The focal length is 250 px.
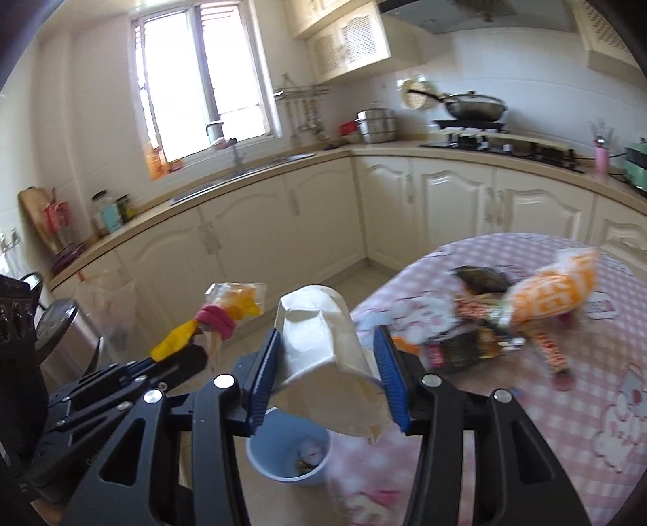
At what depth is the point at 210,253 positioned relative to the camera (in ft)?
3.432

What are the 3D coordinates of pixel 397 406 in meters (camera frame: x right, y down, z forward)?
(0.025, 0.048, 0.077)

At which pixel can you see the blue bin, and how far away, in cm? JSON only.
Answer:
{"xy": [289, 457], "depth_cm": 67.5}

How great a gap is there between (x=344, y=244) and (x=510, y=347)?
133.7 cm

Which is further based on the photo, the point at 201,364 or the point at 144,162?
the point at 144,162

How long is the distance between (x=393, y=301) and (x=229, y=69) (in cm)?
195.8

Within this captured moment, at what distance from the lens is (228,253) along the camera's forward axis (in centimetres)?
109.7

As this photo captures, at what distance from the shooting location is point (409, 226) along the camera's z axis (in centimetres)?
120.8

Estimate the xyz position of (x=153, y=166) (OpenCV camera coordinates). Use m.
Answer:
(-1.076, -0.653, 1.182)

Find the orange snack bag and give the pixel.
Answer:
[550,289]

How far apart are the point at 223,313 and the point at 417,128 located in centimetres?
174.8

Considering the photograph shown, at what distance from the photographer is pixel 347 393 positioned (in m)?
0.103

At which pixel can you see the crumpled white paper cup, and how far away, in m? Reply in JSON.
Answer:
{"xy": [323, 344], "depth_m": 0.103}

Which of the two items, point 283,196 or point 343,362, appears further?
point 283,196

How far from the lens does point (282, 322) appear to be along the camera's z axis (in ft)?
0.417

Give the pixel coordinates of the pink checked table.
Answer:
[586, 404]

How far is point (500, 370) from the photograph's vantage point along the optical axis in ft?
0.573

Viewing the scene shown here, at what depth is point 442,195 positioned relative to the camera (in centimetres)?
95.5

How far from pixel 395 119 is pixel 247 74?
45.26 inches

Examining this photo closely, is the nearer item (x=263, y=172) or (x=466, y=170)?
(x=466, y=170)

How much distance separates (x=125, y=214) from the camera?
42.26 inches
